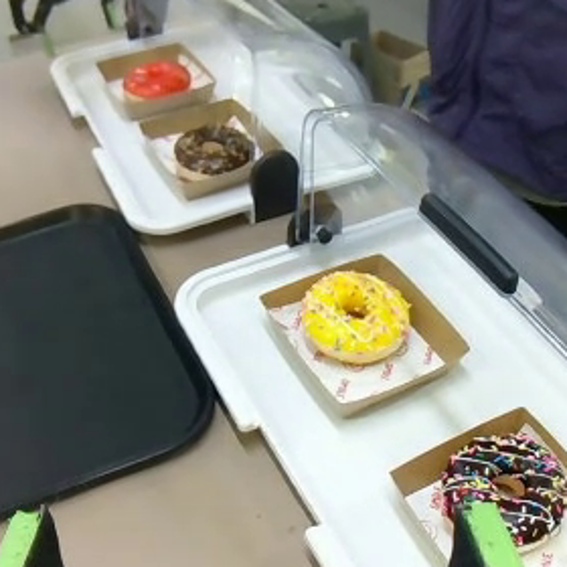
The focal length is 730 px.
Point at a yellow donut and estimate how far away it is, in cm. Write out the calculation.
Position in the image: (353, 312)
Edges: (302, 317), (408, 317)
Size in pixels = 408 - 302 = 106 px
Real size ≈ 9.0 cm
Distance = focal length × real size / size in pixels = 730 × 9.0 / 106 = 62.0 cm
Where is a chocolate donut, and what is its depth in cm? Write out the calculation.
Position in the image: (209, 150)
Edges: (175, 150), (252, 150)
Size in pixels = 252 - 175 = 77 px
Real size ≈ 8.7 cm
Distance = focal length × real size / size in pixels = 730 × 8.7 / 77 = 82.5 cm
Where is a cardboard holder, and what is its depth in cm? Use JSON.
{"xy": [430, 322], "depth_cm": 63.3}
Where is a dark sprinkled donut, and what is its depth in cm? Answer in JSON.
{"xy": [511, 470], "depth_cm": 50.2}
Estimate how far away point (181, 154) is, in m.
0.803
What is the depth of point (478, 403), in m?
0.593
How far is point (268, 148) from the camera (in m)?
0.834
